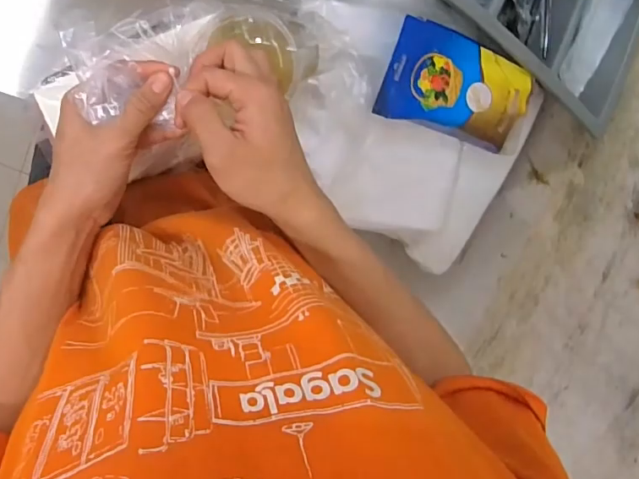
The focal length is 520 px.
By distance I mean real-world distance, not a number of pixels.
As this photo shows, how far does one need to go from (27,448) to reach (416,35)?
1.626 ft

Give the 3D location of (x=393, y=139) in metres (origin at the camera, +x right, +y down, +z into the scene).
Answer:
(0.088, -0.111, 0.586)

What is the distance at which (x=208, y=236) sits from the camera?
1.183 ft

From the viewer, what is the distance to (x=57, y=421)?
222 millimetres

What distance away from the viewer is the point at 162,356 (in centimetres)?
24.7

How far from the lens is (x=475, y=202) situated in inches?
25.88

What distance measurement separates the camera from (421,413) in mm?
253

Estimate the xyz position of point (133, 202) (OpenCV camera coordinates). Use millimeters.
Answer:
(-162, -32, 433)

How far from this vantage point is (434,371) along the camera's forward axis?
0.387 meters

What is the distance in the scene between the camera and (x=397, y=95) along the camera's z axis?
20.88 inches

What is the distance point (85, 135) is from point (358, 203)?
350 millimetres

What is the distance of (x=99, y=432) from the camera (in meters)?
0.211

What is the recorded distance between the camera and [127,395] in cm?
22.6

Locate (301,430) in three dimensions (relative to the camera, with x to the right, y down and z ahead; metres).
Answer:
(-0.005, 0.087, 0.227)
